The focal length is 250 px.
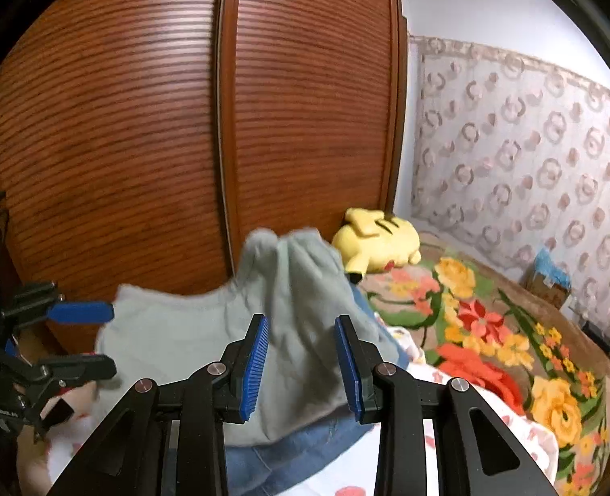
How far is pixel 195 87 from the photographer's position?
505mm

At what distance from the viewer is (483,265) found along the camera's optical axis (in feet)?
3.182

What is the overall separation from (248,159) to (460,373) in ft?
2.617

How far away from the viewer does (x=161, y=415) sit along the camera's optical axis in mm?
56

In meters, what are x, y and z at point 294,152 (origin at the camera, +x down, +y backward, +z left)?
(-0.289, -0.734, 0.031)

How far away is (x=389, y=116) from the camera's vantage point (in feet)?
2.986

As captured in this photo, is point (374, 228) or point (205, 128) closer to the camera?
point (205, 128)

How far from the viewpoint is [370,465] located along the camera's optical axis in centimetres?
17.2

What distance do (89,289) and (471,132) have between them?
83.97 inches

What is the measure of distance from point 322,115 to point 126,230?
66.9cm

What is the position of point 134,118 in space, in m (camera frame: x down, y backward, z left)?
(-0.316, -0.451, 0.402)

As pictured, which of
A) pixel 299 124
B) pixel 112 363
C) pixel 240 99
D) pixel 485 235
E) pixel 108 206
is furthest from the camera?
pixel 485 235

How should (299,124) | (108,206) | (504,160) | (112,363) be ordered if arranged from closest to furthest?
1. (112,363)
2. (108,206)
3. (299,124)
4. (504,160)

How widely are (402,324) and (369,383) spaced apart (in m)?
0.637

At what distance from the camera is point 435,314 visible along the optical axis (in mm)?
688

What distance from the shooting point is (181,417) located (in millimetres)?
53

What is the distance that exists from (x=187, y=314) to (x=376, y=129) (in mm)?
966

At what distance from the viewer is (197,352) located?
142 millimetres

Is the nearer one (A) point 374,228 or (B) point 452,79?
(A) point 374,228

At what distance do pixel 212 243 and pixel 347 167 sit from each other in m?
0.538

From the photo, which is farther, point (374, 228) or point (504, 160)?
point (504, 160)

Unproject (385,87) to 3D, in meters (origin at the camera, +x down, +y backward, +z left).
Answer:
(-0.639, -0.831, -0.320)

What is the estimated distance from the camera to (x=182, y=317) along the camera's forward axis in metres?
0.161
